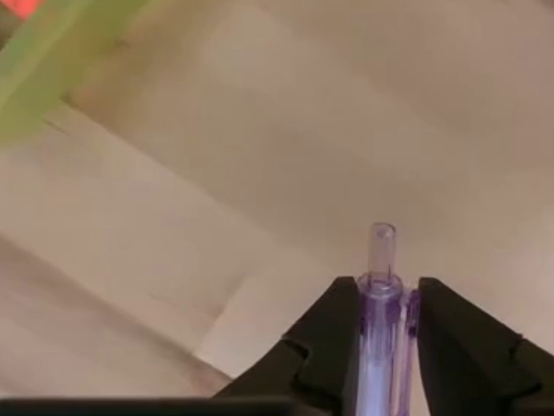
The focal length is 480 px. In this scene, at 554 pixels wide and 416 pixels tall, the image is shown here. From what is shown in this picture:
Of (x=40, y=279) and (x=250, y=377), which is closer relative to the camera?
(x=250, y=377)

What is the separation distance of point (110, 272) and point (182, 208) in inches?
1.18

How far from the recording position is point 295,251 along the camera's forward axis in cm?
13.1

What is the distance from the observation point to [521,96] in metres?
0.11

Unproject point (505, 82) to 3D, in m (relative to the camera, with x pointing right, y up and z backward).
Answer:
(0.054, 0.030, -0.108)

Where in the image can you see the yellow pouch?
(52, 63)

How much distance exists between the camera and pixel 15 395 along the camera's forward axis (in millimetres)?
164

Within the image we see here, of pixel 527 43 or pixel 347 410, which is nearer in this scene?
pixel 347 410

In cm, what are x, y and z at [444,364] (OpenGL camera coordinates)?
(2.8, -2.6, -7.7)

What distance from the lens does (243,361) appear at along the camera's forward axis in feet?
0.48

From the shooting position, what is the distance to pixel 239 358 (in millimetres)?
146

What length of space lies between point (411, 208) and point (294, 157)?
0.108 ft

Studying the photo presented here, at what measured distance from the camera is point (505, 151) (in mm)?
113

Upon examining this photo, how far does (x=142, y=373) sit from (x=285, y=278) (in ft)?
0.19

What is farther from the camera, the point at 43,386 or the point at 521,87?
the point at 43,386

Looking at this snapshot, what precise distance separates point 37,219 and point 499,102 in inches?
4.93

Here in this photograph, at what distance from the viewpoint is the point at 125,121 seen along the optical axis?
12.7 centimetres

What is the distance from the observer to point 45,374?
160 mm
